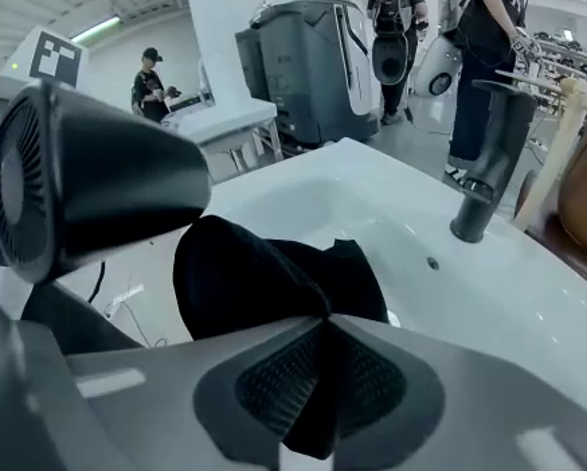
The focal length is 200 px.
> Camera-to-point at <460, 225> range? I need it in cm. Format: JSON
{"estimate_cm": 21.2}
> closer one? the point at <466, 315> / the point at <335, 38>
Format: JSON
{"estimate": "point at <466, 315>"}
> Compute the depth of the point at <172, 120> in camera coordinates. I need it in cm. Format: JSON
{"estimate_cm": 153.9}
